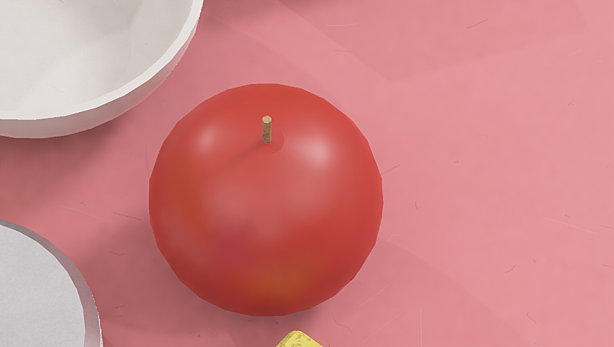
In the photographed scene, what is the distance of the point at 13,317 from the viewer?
52.1 centimetres

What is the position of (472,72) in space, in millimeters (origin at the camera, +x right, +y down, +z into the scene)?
(55, -33, 615)

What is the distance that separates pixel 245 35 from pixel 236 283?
12.4 cm

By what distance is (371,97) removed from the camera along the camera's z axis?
60.8cm

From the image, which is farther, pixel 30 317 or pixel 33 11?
pixel 33 11

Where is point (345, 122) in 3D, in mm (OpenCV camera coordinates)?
(11, -15, 538)

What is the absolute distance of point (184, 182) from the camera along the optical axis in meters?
0.523

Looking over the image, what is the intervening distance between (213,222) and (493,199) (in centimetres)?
11.0

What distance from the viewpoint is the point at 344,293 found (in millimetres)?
568

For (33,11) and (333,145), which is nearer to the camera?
(333,145)

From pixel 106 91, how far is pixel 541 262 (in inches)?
5.91

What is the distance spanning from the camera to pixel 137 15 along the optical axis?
615 mm

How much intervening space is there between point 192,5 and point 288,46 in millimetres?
52

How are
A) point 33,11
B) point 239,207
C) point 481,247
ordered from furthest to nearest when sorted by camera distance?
point 33,11
point 481,247
point 239,207

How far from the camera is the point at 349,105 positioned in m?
0.606

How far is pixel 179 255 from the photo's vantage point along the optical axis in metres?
0.530

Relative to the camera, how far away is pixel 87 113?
1.827ft

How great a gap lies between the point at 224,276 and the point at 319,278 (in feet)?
0.089

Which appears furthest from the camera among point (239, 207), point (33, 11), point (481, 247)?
point (33, 11)

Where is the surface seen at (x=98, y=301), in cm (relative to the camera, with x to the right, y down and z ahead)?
(-6.3, 3.9, 56.4)

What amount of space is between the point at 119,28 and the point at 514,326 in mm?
165

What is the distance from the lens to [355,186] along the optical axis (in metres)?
0.526
